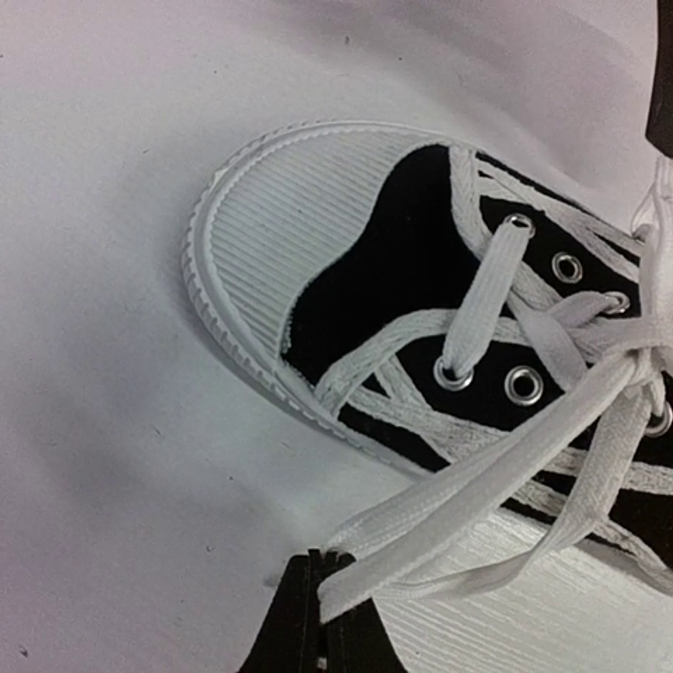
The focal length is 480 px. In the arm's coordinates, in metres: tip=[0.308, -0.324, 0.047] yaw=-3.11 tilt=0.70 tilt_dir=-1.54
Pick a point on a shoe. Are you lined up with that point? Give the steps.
Shoe: at (518, 351)
Going straight down, the gripper lands at: (328, 531)
Gap right in the picture ≈ 0.041 m
Gap up in the picture ≈ 0.046 m
Picture right, in the arm's axes = (cos(yaw), sin(yaw)) = (cos(-3.11), sin(-3.11)) = (-1.000, -0.032)
Picture up, in the arm's axes = (-sin(yaw), cos(yaw)) = (0.032, -1.000)
Move = gap right × picture right + gap up × picture up = 0.041 × (-1.000, -0.032) + 0.046 × (0.032, -1.000) = (-0.040, -0.047) m
Goal = tip + move = (0.308, -0.324) + (-0.040, -0.047) = (0.268, -0.371) m
Length of the move = √((-0.040)² + (-0.047)²) = 0.062 m
Lined up (within 0.02 m)? 0.062 ≥ 0.02, so no
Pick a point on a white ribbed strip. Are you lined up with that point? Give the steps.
White ribbed strip: at (297, 209)
Going straight down, the gripper lands at: (328, 531)
Gap right in the picture ≈ -0.008 m
Gap up in the picture ≈ 0.086 m
Picture right, in the arm's axes = (cos(yaw), sin(yaw)) = (cos(-3.11), sin(-3.11)) = (-1.000, -0.032)
Picture up, in the arm's axes = (-sin(yaw), cos(yaw)) = (0.032, -1.000)
Move = gap right × picture right + gap up × picture up = -0.008 × (-1.000, -0.032) + 0.086 × (0.032, -1.000) = (0.011, -0.086) m
Goal = tip + move = (0.308, -0.324) + (0.011, -0.086) = (0.319, -0.410) m
Length of the move = √(0.011² + (-0.086)²) = 0.087 m
Lined up (within 0.02 m)? 0.087 ≥ 0.02, so no
